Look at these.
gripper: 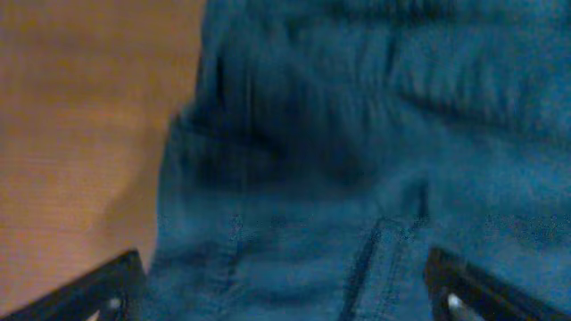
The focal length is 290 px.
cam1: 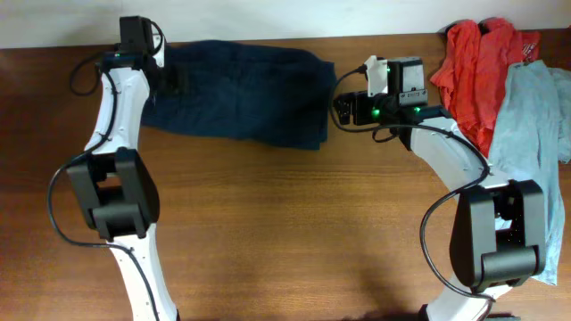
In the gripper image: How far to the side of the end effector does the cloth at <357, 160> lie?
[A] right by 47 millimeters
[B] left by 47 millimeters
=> A
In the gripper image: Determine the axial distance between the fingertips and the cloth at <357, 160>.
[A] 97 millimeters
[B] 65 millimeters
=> A
